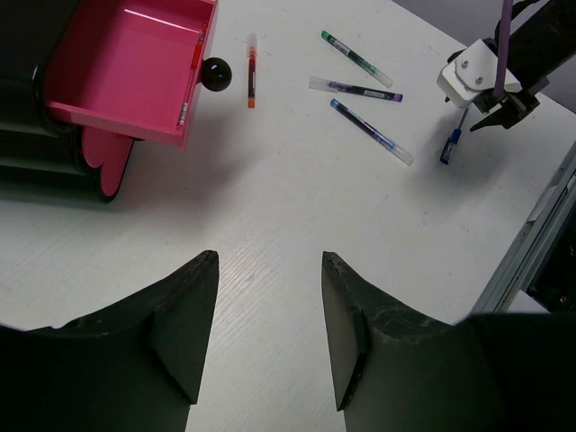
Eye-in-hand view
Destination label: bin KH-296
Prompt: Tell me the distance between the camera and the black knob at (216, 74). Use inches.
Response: 12.7

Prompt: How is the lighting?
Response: The lighting is fairly dim, with soft shadows on the surface.

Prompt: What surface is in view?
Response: It is a plain, pale white or grey tabletop.

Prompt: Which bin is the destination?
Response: The destination is bin KH-296.

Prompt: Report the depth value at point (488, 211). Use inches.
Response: 18.1

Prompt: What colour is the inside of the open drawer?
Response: Pinkish red

